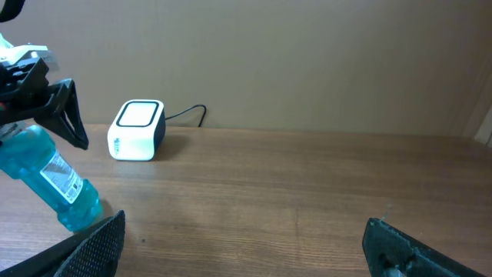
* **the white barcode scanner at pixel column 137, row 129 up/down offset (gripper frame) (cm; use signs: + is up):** -11
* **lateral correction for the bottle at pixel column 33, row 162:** left
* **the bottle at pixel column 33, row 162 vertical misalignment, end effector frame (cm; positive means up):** -6
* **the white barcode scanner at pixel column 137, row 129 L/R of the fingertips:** left
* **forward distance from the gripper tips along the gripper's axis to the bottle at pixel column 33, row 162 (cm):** 14
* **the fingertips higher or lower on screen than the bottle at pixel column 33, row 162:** lower
